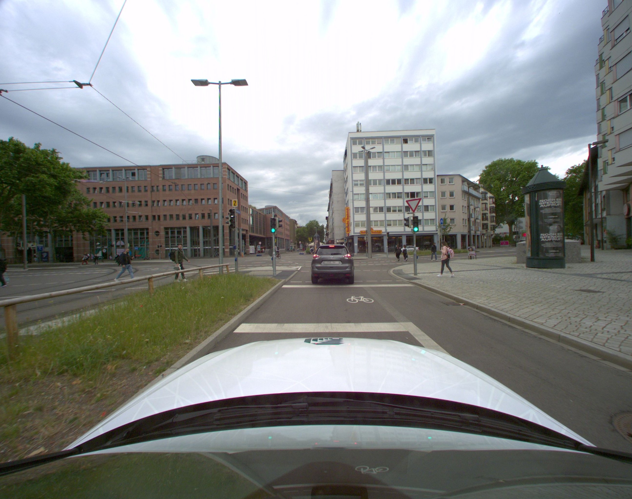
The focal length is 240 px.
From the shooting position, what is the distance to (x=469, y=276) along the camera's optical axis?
10.7m

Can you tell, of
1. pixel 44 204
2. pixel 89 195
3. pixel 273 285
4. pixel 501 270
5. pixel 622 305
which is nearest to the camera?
pixel 622 305

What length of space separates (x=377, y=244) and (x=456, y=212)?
17.1 m

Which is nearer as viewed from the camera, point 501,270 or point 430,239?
point 501,270

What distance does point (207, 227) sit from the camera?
172ft

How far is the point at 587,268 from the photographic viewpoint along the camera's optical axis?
11.2m

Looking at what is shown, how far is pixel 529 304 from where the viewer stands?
561 centimetres

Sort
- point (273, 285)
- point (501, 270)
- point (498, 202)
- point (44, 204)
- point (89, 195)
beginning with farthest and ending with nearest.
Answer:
point (498, 202)
point (89, 195)
point (44, 204)
point (501, 270)
point (273, 285)

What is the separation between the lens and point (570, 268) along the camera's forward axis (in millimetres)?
11605

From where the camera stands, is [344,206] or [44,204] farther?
[344,206]

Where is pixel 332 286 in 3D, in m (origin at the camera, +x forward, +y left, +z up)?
(9.40, -0.47, -1.49)

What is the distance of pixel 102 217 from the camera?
1621 inches

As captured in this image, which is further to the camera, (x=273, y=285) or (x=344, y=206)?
(x=344, y=206)

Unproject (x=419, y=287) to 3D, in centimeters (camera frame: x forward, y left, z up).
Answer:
(903, -380, -148)

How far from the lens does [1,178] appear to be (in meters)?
26.0

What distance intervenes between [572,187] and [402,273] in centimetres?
8216

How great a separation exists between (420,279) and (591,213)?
13.0m

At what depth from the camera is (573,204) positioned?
6241cm

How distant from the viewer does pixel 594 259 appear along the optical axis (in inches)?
592

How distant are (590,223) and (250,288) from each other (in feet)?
65.8

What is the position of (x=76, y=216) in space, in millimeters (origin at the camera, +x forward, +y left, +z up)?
(40297, 41558, 5357)

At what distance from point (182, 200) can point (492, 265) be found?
56.0 m

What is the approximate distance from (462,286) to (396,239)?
156 ft
